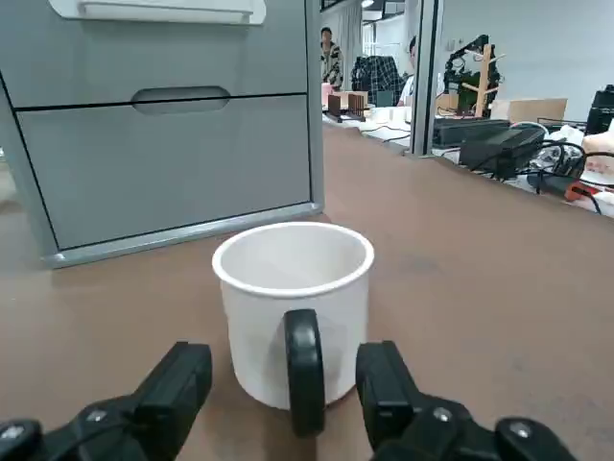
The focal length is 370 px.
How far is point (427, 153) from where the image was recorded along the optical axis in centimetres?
88.1

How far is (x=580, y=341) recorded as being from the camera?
0.868 feet

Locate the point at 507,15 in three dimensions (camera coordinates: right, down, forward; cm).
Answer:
(222.2, -245.3, 412.6)

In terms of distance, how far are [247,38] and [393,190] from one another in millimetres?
337

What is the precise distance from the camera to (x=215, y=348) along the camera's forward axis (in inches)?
10.69

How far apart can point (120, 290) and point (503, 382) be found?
329 millimetres

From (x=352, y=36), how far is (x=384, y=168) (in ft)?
16.372

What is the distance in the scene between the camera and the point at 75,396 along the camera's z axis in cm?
23.4

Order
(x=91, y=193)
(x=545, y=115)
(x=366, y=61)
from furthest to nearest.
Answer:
(x=366, y=61), (x=545, y=115), (x=91, y=193)

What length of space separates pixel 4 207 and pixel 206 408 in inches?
23.74

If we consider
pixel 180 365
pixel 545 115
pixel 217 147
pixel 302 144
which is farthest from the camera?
pixel 545 115

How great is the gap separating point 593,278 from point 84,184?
51.6 centimetres

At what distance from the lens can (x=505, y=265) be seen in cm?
37.2

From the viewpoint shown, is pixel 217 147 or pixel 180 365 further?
pixel 217 147

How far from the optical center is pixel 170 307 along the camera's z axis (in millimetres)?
324

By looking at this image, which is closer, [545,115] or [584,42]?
[545,115]

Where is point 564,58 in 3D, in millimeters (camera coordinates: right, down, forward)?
(2518, -1744, 3638)

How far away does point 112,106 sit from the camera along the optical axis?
38.3 cm

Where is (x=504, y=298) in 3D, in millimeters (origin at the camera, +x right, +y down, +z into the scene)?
(168, 55, 319)

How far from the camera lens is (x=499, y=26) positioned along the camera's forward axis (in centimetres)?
423.7

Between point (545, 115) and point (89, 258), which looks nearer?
point (89, 258)

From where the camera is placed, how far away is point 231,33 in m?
0.410

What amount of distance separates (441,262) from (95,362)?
320 millimetres
